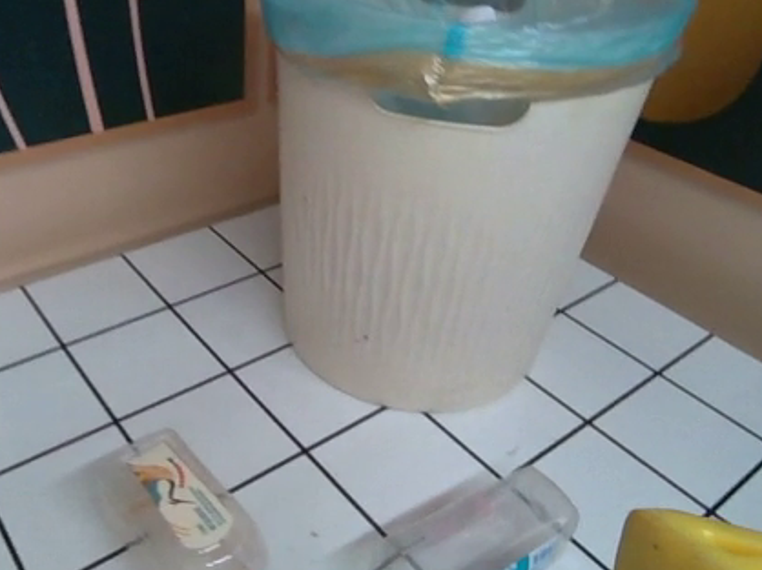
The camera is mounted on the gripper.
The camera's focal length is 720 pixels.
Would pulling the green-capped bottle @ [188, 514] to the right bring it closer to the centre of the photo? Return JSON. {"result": "yes"}
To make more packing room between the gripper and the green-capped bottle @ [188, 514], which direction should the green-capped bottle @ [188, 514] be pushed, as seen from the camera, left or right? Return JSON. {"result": "left"}
